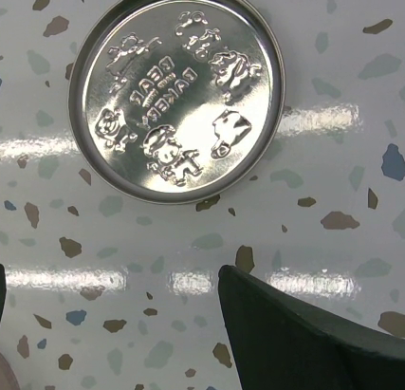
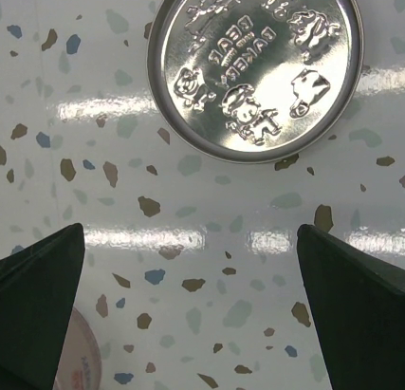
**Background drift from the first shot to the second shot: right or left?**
Right.

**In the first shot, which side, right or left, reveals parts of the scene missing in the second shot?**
Right.

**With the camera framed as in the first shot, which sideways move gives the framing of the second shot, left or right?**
Left.

